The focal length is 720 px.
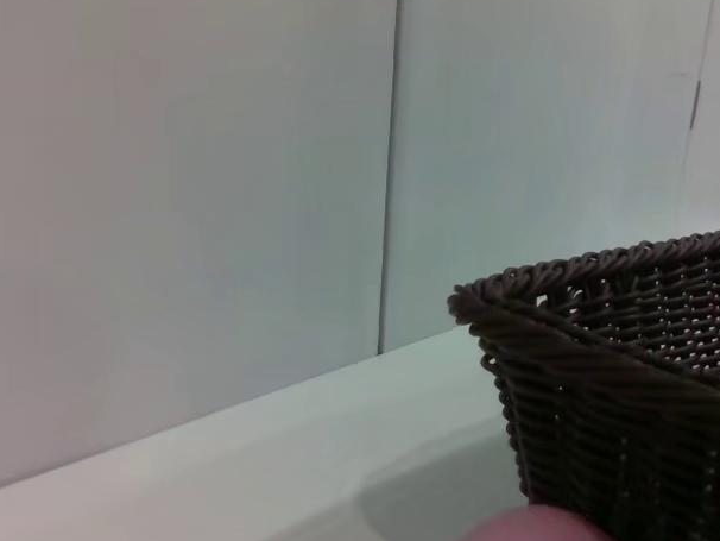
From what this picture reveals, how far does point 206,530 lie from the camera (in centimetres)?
37.5

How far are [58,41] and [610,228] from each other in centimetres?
53.9

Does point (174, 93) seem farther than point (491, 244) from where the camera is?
No

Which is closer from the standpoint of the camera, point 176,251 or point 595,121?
point 176,251

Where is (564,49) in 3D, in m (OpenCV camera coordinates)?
(0.161, -0.174, 0.576)

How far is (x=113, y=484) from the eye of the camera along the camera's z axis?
1.334ft

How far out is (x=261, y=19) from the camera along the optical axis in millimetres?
403

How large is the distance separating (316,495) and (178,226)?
0.170 metres

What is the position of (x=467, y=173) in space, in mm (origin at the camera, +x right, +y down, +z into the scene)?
(82, -74, 552)

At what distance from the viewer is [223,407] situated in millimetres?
481

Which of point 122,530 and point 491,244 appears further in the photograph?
point 491,244

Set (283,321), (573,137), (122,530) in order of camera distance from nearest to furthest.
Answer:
(122,530)
(283,321)
(573,137)

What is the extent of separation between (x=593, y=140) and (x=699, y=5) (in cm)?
17.3

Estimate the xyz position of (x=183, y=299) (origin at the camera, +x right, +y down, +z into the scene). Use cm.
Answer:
(-10.5, 1.7, 42.9)

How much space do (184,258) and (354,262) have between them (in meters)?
0.132

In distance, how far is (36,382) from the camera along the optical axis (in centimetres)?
38.8

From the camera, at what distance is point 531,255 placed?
64.5 cm

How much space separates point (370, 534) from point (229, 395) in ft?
0.477

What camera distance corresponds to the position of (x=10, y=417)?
385mm

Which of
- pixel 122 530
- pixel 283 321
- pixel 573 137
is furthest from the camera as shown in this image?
pixel 573 137

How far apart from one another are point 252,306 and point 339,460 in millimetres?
111

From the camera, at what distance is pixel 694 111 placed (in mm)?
742

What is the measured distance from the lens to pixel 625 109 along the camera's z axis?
66.0cm
